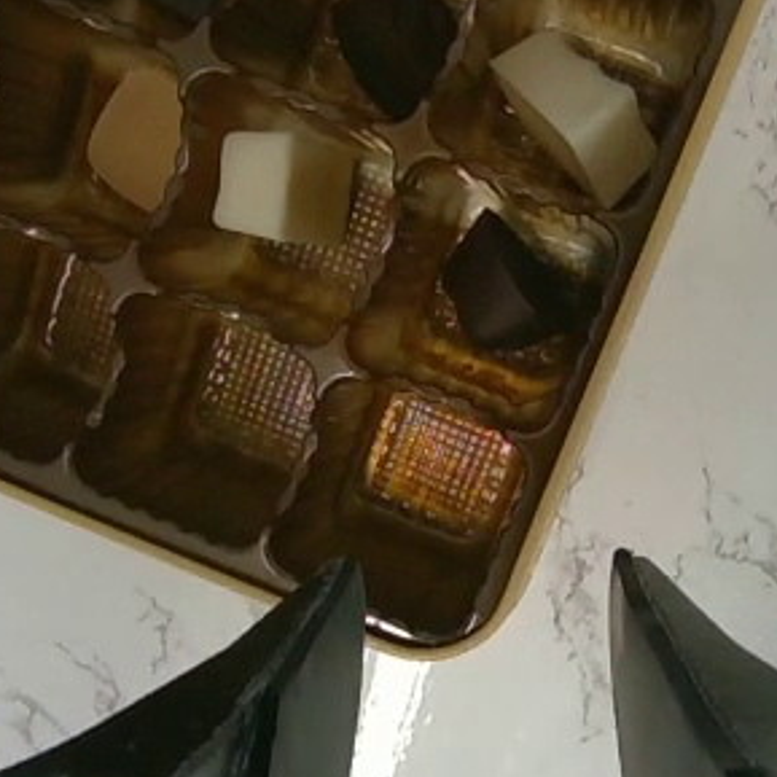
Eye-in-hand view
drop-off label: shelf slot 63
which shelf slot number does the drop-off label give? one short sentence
The drop-off label gives shelf slot 63.
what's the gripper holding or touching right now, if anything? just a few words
Not holding anything
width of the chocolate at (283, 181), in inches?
My estimate is 0.8 in.
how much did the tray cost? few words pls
Can't tell from the photo
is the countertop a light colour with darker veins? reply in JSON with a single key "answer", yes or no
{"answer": "yes"}
